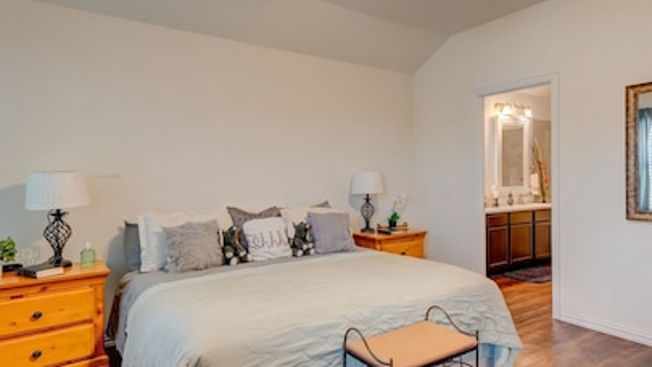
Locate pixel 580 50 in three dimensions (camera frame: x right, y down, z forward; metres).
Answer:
(2.10, -1.09, 3.43)

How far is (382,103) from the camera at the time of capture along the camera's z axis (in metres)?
4.90

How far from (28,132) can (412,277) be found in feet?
9.17

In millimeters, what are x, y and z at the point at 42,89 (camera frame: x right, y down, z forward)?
(-1975, -660, 3174)

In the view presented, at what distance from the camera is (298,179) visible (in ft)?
14.1

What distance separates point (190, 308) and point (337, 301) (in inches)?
27.6

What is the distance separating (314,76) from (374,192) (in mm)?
1323

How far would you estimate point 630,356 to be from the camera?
2.89 meters

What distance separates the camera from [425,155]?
498cm

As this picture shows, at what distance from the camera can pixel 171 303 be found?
2217 mm

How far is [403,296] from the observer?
231cm

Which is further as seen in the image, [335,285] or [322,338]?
[335,285]

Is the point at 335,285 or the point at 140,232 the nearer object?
the point at 335,285

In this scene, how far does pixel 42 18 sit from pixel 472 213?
13.2 feet

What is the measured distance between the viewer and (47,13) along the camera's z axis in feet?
10.5

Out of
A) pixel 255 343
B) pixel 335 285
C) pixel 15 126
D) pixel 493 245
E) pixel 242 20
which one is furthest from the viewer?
pixel 493 245

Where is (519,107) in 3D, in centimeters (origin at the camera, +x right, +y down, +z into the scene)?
(270, -107, 588)

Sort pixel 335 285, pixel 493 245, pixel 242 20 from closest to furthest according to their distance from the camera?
pixel 335 285 → pixel 242 20 → pixel 493 245

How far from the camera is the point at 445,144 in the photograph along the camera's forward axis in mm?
4729

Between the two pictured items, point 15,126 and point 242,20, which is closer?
point 15,126

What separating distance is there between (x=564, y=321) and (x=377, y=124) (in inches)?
105

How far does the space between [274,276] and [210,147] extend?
1559mm

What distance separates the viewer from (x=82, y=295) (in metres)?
2.79
